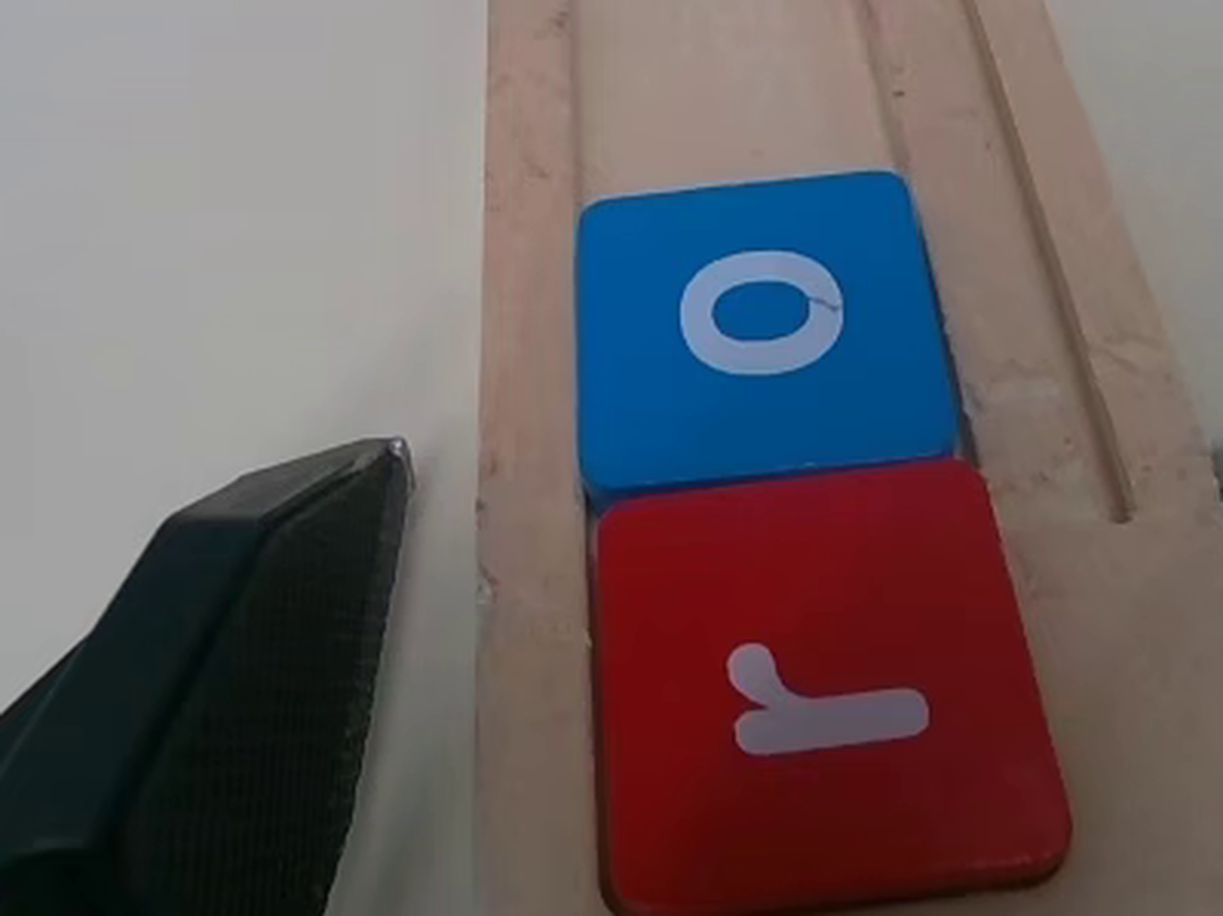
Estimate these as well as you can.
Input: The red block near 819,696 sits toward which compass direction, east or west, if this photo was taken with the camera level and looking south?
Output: west
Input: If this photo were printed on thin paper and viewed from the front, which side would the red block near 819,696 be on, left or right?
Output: right
